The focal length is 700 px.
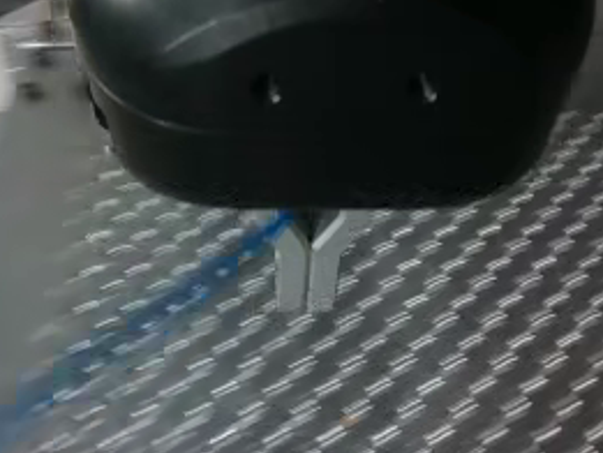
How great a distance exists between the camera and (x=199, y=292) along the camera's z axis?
0.299 m

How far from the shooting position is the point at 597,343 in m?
0.295

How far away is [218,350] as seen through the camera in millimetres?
280

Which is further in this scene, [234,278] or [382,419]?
[234,278]

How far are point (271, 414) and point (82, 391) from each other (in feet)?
0.241

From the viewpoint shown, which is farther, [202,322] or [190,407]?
[202,322]

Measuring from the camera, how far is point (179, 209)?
331mm

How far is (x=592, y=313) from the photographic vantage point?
1.001 feet

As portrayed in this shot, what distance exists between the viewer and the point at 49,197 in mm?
332

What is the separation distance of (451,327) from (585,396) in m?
0.056

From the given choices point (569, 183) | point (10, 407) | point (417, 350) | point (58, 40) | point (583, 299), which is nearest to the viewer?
point (10, 407)

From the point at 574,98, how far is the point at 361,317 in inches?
7.78

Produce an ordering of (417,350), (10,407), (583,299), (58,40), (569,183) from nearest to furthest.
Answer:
(10,407) < (417,350) < (583,299) < (569,183) < (58,40)

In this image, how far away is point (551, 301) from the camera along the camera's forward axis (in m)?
0.308

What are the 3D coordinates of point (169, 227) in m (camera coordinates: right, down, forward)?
(-0.061, 0.000, 0.323)

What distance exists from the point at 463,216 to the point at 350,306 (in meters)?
0.078

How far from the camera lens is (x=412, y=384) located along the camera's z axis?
0.275 metres

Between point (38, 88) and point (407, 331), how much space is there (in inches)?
9.62

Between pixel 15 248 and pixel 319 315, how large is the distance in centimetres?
14.1

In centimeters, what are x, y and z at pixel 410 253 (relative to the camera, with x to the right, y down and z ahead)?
(4.9, 1.2, 32.1)

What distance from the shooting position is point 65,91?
0.386 m

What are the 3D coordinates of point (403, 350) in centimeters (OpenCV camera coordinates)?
(4.1, 5.0, 28.6)

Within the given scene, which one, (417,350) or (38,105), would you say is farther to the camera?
(38,105)
